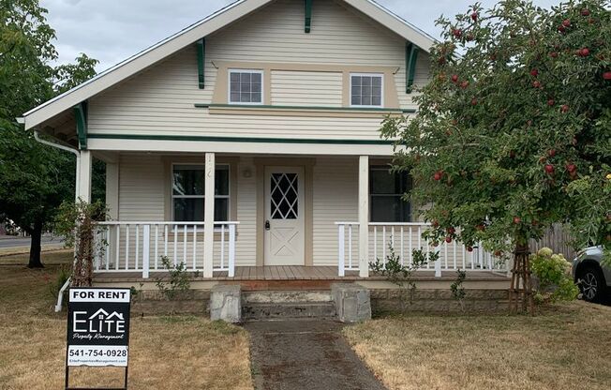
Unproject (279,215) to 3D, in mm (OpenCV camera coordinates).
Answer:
(-536, 419, 10906)

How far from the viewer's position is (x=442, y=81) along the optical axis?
5.46 meters

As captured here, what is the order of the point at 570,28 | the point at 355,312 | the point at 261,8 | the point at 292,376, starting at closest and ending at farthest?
the point at 570,28
the point at 292,376
the point at 355,312
the point at 261,8

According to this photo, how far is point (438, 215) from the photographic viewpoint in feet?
15.5

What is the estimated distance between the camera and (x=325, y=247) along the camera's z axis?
10984mm

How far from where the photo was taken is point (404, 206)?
11141 millimetres

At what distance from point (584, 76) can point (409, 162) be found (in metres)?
2.07

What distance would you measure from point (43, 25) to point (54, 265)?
28.7ft

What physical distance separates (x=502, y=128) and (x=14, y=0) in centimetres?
1050

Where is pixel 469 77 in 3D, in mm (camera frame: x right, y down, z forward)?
(1593, -1146, 5109)

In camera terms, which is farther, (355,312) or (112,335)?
(355,312)

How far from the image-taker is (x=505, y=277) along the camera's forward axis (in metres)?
9.30

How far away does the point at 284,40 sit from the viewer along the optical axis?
975cm

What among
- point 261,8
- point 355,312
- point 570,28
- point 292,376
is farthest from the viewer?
point 261,8

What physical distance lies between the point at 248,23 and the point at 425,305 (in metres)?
5.95

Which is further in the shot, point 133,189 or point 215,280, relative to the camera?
point 133,189

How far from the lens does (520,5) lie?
4602 mm

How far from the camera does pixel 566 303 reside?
987 centimetres

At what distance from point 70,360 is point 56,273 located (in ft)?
40.2

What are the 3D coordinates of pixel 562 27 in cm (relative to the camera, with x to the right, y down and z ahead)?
(205, -133, 418)

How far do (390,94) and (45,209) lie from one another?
11.5 m

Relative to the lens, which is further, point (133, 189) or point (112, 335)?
point (133, 189)

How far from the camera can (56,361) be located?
227 inches
